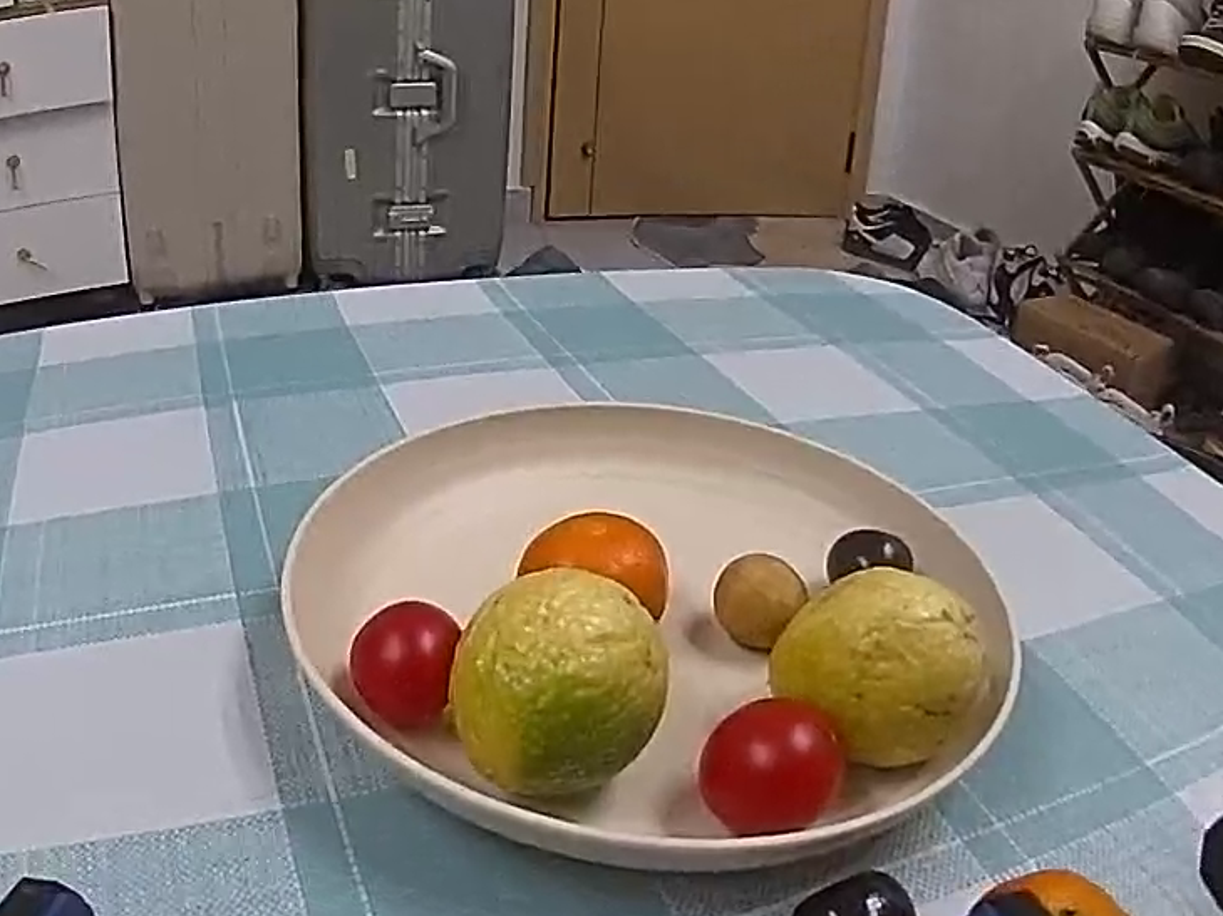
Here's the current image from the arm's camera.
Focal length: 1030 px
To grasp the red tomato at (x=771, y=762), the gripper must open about 0.036 metres.
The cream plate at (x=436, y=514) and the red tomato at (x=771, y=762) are 0.173 metres apart.
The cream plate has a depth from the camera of 0.373 metres.
